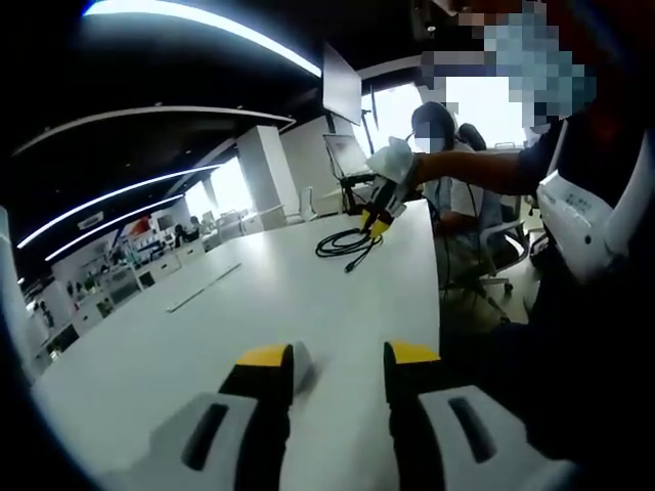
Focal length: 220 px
Question: Which one is deeper in the image, the spot at pixel x=250, y=320 or the spot at pixel x=302, y=142?
Answer: the spot at pixel x=302, y=142

Question: The spot at pixel x=321, y=253 is how far from the camera? Report lengths in centimetres.
Answer: 53.4 cm

Question: How far off is the spot at pixel x=481, y=274 from whoever took this picture? Report lengths in centimetres.
Answer: 82.0 cm

Question: Please tell me the depth of the spot at pixel x=441, y=193 as seen from the camera. Report lengths in centimetres.
Answer: 84.5 cm

Question: Looking at this photo, what's the depth of the spot at pixel x=281, y=214? Report lengths in centimetres.
Answer: 424.8 cm

